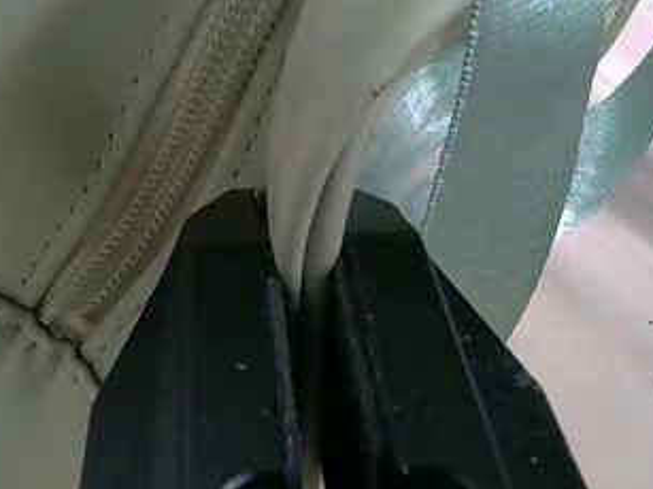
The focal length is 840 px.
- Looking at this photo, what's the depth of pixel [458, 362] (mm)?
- 68 mm
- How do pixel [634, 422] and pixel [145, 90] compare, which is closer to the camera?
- pixel [145, 90]
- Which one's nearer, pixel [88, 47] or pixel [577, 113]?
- pixel [88, 47]
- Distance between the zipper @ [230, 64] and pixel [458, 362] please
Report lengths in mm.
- 43 mm
